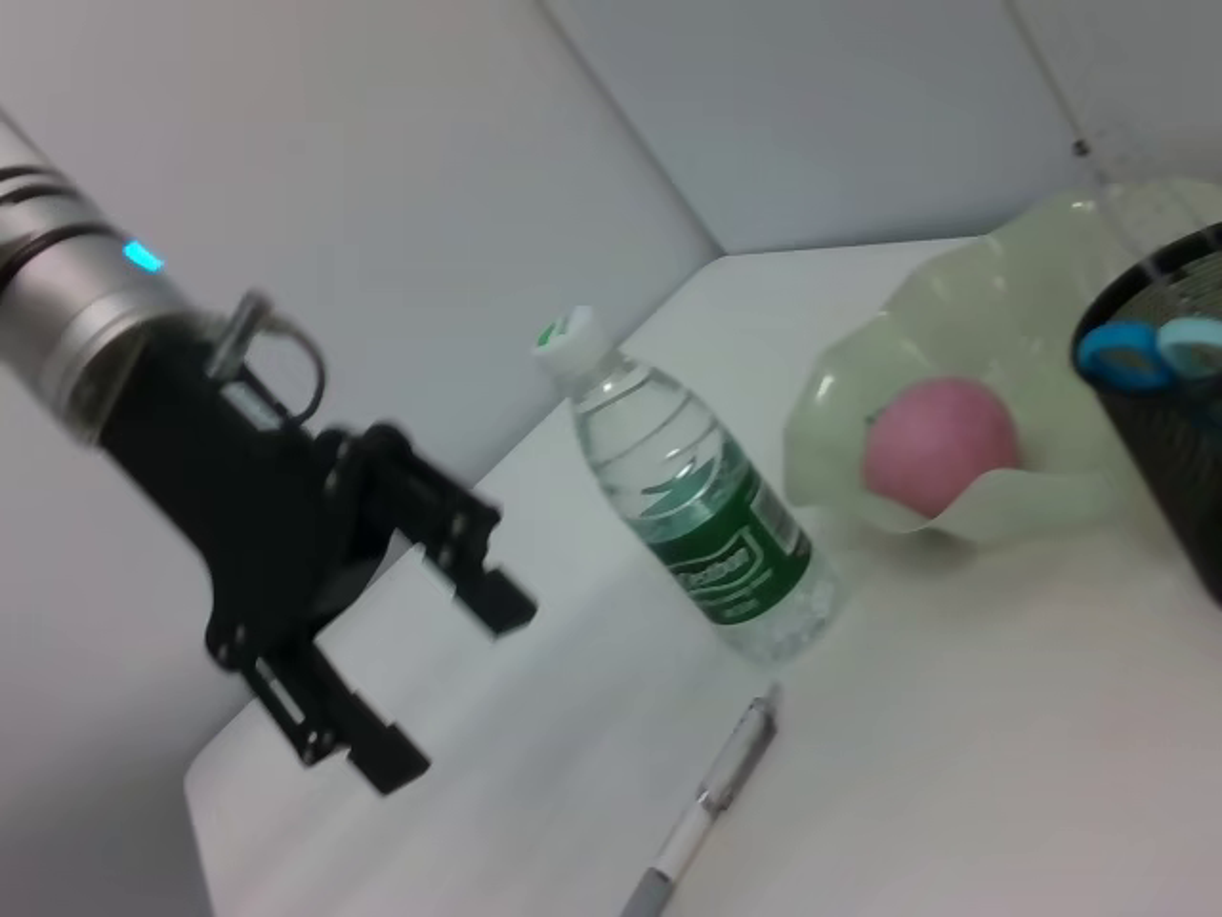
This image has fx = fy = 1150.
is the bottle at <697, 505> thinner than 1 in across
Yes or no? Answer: No.
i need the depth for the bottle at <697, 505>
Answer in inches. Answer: About 18.9 in.
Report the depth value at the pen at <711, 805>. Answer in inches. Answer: About 18.2 in.
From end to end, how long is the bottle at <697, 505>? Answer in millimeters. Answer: About 181 mm.
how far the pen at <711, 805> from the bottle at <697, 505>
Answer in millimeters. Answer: About 120 mm.
